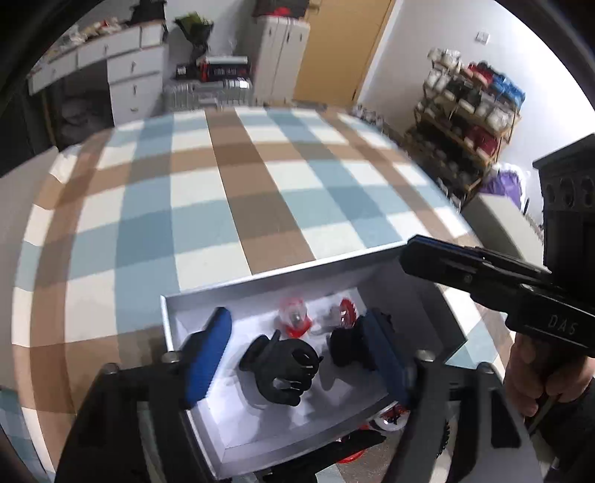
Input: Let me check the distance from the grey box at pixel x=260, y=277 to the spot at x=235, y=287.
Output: 16mm
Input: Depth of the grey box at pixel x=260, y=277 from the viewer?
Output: 124mm
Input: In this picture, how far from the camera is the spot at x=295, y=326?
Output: 164mm
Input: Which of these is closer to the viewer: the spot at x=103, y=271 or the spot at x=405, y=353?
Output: the spot at x=405, y=353
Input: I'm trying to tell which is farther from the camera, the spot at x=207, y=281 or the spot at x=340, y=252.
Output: the spot at x=340, y=252
